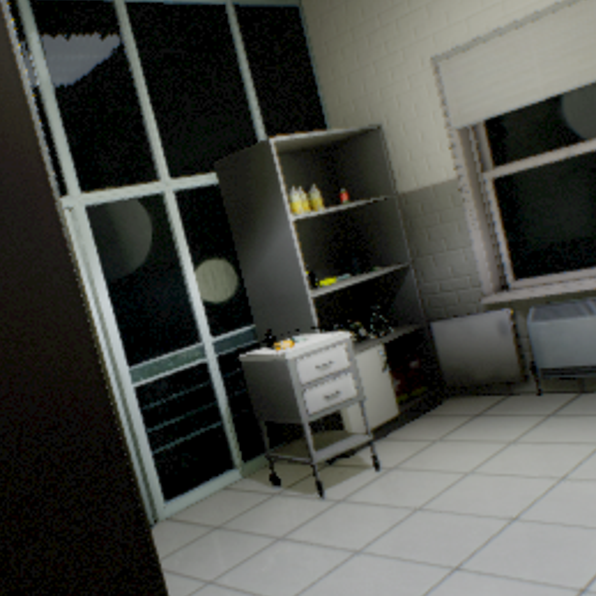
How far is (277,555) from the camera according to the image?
140 inches

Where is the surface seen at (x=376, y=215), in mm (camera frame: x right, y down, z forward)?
(544, -607, 5778)

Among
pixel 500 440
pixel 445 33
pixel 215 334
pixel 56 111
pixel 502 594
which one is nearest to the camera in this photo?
pixel 502 594

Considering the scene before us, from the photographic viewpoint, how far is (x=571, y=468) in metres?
3.94

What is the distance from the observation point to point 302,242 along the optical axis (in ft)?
18.4

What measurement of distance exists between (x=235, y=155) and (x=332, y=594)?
293cm

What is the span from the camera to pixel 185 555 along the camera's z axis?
12.4ft

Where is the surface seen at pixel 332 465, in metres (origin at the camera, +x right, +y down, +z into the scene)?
(0.19, 1.10, 4.80)

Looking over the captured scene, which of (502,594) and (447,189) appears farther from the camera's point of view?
(447,189)

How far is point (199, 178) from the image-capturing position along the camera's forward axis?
501 cm

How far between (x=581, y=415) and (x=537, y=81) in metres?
2.09

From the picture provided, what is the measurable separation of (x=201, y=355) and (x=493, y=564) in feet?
7.81

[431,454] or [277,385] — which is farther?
[431,454]

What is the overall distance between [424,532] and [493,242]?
2.64 m

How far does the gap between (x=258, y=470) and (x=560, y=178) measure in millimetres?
2772

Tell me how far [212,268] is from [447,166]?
1850mm

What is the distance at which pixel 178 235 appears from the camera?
481cm

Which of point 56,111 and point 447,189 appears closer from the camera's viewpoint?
point 56,111

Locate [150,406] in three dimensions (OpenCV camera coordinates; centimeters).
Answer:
(-94, 68, 449)

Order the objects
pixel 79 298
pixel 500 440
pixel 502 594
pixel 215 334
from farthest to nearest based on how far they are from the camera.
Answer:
pixel 215 334
pixel 500 440
pixel 502 594
pixel 79 298

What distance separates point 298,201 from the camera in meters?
4.90

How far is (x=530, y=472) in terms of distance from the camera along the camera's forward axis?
157 inches

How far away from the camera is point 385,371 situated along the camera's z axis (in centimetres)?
524
